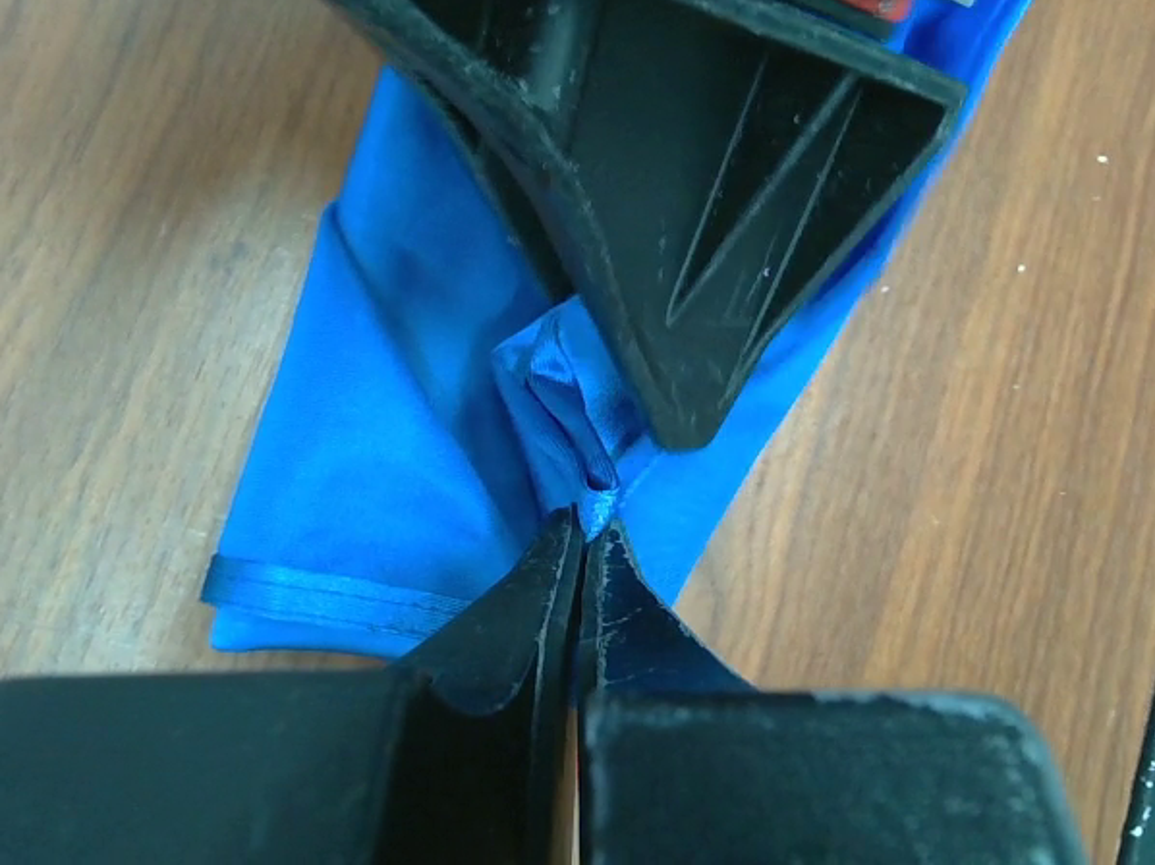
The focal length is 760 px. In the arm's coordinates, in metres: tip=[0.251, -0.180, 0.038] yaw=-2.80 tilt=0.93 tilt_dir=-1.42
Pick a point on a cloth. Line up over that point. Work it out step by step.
Cloth: at (449, 406)
Where the gripper would land: (563, 520)
Error right in the image ≈ -0.027 m
Error up in the image ≈ 0.026 m
Image right, in the arm's axes = (cos(yaw), sin(yaw)) = (cos(-2.80), sin(-2.80)) = (-0.942, -0.335)
Image up, in the arm's axes = (-sin(yaw), cos(yaw)) = (0.335, -0.942)
Move = error right × image right + error up × image up = -0.027 × (-0.942, -0.335) + 0.026 × (0.335, -0.942) = (0.034, -0.015) m
Target = tip + move = (0.251, -0.180) + (0.034, -0.015) = (0.285, -0.195) m
Length of the move = √(0.034² + (-0.015)²) = 0.037 m
Lined up already (within 0.02 m)? 0.037 ≥ 0.02, so no
